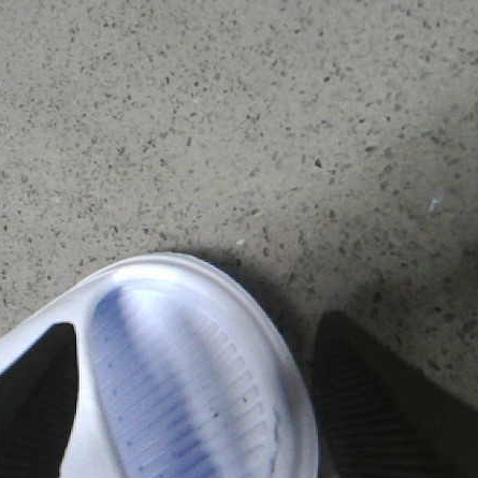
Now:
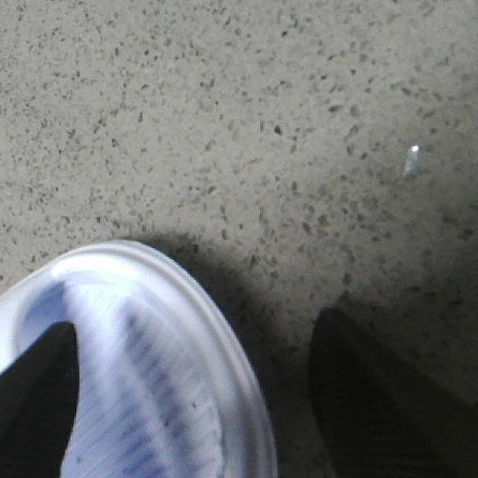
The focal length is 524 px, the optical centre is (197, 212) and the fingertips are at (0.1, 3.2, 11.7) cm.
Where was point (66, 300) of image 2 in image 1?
[121, 302]
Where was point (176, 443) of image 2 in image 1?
[226, 431]
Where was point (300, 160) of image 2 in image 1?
[337, 192]
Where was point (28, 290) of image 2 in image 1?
[93, 293]
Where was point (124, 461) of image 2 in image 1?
[173, 446]
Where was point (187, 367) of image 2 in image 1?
[239, 366]
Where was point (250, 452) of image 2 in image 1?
[298, 440]
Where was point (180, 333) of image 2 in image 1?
[235, 336]
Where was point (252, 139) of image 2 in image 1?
[294, 169]
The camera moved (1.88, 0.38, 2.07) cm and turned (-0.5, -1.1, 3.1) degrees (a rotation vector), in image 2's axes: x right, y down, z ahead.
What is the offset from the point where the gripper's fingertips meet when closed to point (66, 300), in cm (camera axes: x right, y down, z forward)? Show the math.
Same point in image 1: (121, 302)
Lens distortion: small
Without the rotation = (121, 302) rotated by (0.5, 1.1, -3.1) degrees = (136, 301)
Parallax in x = 136 − 66 = 70 px
Pixels from centre = 136 − 197 = -61 px
Depth = (focal length × move right − pixels from centre × move ahead) ÷ parallax = (524 × 1.88 − (-61) × 2.07) ÷ 70 = (985.12 − (-126.27)) ÷ 70 = 1111.39 ÷ 70 = 15.9 cm
Right of the camera = (x − centre x) × depth ÷ focal length = (66 − 197) × 15.9 ÷ 524 = -4.0 cm
Down from the camera = (y − centre y) × depth ÷ focal length = (300 − 212) × 15.9 ÷ 524 = 2.7 cm
From the fingertips = (right, down, depth) − fingertips = (-4.0, 2.7, 15.9) − (0.1, 3.2, 11.7) = (-4.1, -0.5, 4.2) cm
If I closed now, would that point be between the fingertips? no
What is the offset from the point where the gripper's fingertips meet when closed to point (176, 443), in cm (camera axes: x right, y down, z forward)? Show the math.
Same point in image 1: (226, 431)
Lens distortion: small
Without the rotation = (226, 431) rotated by (0.5, 1.1, -3.1) degrees = (248, 424)
Parallax in x = 248 − 176 = 72 px
Pixels from centre = 248 − 197 = 51 px
Depth = (focal length × move right − pixels from centre × move ahead) ÷ parallax = (524 × 1.88 − 51 × 2.07) ÷ 72 = (985.12 − 105.57) ÷ 72 = 879.55 ÷ 72 = 12.2 cm
Right of the camera = (x − centre x) × depth ÷ focal length = (176 − 197) × 12.2 ÷ 524 = -0.5 cm
Down from the camera = (y − centre y) × depth ÷ focal length = (443 − 212) × 12.2 ÷ 524 = 5.4 cm
From the fingertips = (right, down, depth) − fingertips = (-0.5, 5.4, 12.2) − (0.1, 3.2, 11.7) = (-0.6, 2.2, 0.5) cm
If I closed now, would that point be between the fingertips? no
